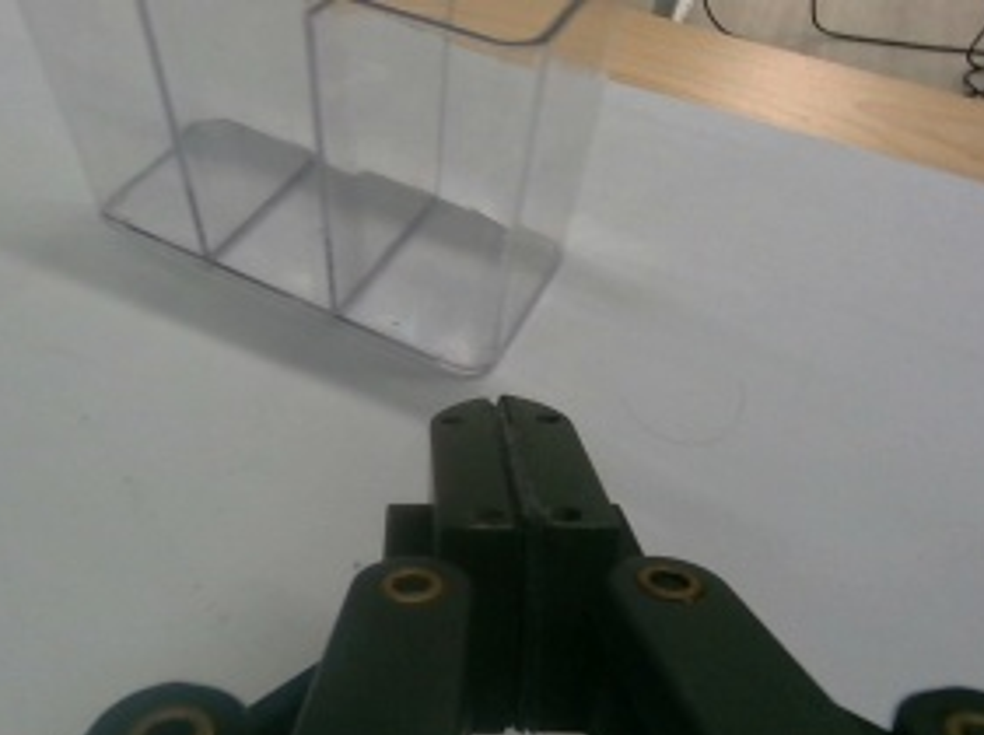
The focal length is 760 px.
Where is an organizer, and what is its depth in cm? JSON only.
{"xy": [337, 141], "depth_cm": 15.9}
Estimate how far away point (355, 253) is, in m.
0.184
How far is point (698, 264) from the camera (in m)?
0.219
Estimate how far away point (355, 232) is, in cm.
17.8
